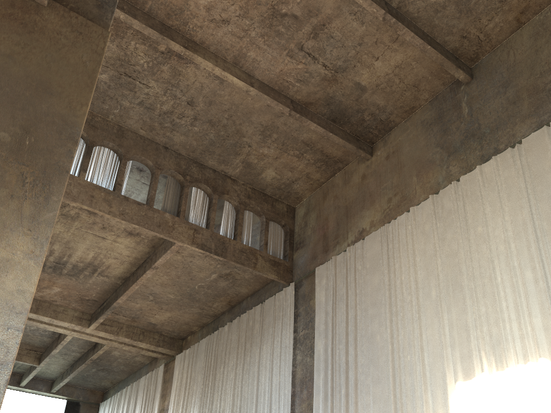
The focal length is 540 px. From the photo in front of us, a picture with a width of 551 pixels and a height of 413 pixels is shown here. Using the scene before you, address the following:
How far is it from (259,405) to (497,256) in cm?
777

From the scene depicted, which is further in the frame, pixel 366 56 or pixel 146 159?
pixel 146 159

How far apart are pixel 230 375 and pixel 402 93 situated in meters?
9.44

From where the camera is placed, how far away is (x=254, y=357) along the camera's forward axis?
50.4 feet

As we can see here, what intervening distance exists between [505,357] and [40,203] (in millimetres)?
7388

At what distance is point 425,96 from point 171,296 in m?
10.00

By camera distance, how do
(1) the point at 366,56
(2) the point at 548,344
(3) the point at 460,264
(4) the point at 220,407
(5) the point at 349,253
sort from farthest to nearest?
(4) the point at 220,407, (5) the point at 349,253, (1) the point at 366,56, (3) the point at 460,264, (2) the point at 548,344

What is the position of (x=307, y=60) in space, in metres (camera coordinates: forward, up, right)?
(12.79, 3.25, 0.72)

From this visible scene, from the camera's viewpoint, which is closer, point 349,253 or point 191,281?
point 349,253

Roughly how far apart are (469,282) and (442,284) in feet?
2.41

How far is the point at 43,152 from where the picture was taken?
5101 mm

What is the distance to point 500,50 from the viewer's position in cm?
1211

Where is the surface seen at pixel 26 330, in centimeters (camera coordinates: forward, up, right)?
(2073, -481, -966)

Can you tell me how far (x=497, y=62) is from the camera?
12.0 metres

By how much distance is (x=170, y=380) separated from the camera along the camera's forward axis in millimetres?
20396

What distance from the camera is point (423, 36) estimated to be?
11898 millimetres

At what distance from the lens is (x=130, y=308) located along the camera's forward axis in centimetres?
1868

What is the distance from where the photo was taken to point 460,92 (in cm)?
1266

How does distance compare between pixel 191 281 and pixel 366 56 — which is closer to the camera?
pixel 366 56

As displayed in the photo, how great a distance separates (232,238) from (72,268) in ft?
16.8

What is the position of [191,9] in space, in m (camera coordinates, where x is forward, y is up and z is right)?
(11.97, 4.01, -1.73)

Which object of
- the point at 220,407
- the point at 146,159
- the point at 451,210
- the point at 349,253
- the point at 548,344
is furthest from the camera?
the point at 220,407

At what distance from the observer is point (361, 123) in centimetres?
1421
